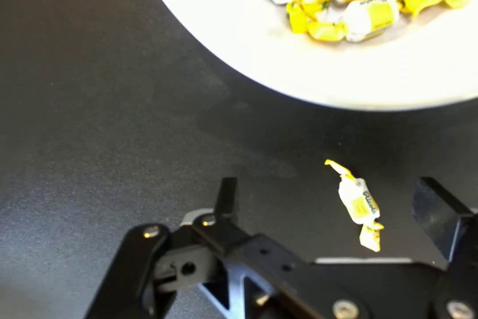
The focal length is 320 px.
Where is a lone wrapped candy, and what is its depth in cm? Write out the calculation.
Pixel: (360, 201)
Edge pixels: (346, 208), (372, 196)
Size in pixels = sqrt((372 - 346)^2 + (208 - 196)^2) = 29 px
True size ≈ 1.5 cm
Depth = focal length * true size / size in pixels = 320 * 1.5 / 29 = 16.6 cm
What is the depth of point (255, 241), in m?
0.096
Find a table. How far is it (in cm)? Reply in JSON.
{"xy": [115, 155], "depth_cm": 19.4}
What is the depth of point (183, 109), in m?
0.183
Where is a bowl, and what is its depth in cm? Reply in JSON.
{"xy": [358, 84], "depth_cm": 10.6}
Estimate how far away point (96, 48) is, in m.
0.180
